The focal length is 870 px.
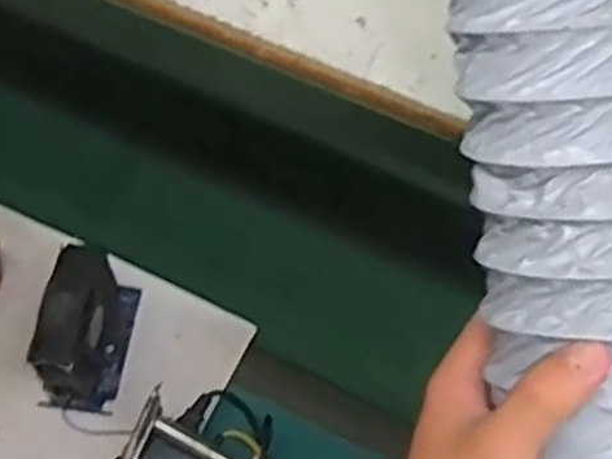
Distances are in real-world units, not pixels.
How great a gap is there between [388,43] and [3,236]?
62.1cm

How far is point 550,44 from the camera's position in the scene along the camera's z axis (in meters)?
0.314

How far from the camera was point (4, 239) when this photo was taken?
0.952m

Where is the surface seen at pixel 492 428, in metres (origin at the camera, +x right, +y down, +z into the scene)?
(0.071, 0.076, 0.341)

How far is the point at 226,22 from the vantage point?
48.8 cm

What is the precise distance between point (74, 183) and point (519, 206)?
907 mm

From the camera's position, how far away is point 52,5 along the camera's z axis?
0.998 metres

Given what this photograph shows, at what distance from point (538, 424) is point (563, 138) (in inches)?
4.26

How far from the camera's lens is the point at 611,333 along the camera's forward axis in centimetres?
32.9

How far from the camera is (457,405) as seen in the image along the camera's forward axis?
0.378m

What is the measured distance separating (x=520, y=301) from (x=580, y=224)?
0.040 metres

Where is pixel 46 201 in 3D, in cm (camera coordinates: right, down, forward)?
(-35.8, -3.9, 117.8)

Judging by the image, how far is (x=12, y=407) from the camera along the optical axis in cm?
86.2

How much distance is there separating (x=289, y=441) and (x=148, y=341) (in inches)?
7.78

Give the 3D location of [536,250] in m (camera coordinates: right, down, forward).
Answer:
(0.089, 0.008, 0.340)

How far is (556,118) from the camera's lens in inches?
12.64

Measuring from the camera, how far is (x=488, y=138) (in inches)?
13.50
